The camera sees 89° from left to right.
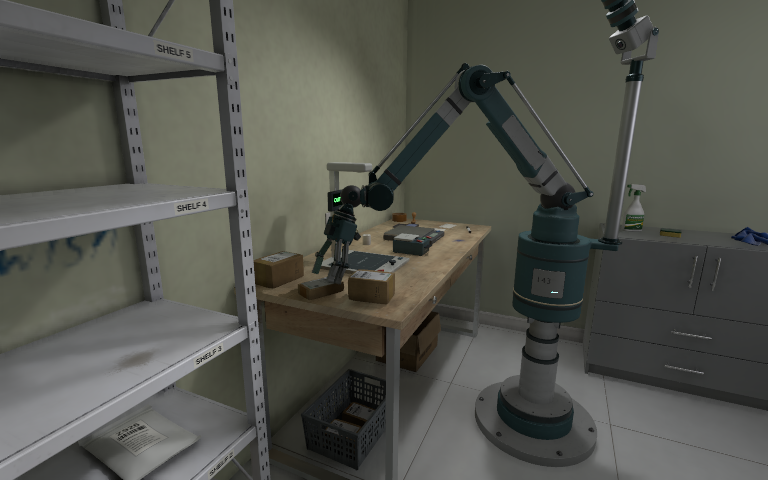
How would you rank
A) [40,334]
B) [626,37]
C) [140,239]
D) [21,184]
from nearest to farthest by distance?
[21,184]
[40,334]
[140,239]
[626,37]

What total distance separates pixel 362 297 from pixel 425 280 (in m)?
0.33

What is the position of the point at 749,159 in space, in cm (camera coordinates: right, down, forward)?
(200.3, -44.1, 215.1)

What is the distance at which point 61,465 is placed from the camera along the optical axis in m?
0.97

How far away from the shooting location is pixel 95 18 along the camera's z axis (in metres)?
0.99

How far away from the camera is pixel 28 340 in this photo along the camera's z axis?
93.3cm

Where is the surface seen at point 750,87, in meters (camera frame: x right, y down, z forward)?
(1.948, -0.810, 2.086)

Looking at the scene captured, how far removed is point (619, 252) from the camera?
6.970 ft

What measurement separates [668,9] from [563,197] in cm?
149.3

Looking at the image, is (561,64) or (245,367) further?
(561,64)

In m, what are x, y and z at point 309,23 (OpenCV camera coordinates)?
(-0.335, -0.974, 1.765)

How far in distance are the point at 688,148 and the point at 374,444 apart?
2354 millimetres

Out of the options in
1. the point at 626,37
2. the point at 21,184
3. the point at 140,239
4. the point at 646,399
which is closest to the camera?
the point at 21,184

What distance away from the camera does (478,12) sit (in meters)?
2.55

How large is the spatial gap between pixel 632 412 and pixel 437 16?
2.65 m

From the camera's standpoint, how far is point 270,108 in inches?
62.83

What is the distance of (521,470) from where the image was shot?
1660 millimetres

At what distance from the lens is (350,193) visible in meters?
1.42

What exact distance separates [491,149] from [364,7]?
119.9cm

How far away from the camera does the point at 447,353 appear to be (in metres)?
2.58

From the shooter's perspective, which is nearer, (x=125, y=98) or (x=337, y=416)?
(x=125, y=98)

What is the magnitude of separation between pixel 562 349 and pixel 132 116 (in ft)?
8.77
